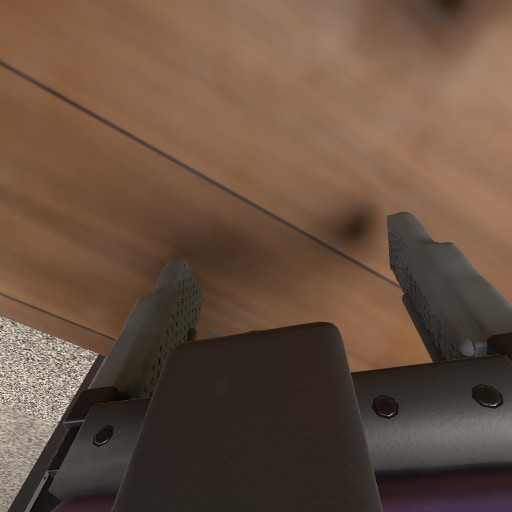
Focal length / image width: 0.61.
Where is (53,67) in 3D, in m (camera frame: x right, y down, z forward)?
(-0.087, -0.081, 0.139)

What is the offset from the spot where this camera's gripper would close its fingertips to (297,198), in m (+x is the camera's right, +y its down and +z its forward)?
(0.006, -0.032, 0.008)

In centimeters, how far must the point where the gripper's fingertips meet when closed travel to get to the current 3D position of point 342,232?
3.9

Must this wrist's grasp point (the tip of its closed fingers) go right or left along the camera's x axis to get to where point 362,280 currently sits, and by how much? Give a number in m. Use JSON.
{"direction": "right", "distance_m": 0.048}

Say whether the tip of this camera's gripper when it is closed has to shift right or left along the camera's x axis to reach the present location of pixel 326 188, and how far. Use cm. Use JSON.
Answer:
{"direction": "right", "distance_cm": 2.0}

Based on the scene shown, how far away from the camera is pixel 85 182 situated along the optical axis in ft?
0.546

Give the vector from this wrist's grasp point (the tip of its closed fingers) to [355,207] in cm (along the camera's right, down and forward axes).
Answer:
(3.6, -2.7, 0.9)

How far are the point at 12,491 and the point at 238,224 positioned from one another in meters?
3.426

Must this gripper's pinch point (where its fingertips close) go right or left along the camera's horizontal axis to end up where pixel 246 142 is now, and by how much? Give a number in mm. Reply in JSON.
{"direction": "left", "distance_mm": 19}

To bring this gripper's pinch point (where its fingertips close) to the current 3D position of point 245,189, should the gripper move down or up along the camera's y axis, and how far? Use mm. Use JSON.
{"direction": "up", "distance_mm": 36}

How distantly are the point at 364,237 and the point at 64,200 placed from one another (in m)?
0.162

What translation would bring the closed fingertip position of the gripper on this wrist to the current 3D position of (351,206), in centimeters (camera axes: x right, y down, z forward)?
(3.4, -2.8, 0.9)

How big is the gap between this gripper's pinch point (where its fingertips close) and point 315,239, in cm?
2.9

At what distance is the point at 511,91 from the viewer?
0.135m

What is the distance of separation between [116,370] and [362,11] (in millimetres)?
157

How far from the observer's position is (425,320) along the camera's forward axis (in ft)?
0.378

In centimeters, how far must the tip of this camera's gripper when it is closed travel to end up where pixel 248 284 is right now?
4.6

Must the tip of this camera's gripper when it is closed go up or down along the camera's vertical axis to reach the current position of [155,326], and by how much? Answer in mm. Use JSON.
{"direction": "down", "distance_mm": 23}

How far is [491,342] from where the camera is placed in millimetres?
77

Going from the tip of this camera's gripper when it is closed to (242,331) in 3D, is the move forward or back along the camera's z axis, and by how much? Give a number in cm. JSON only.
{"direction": "forward", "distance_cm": 6.1}
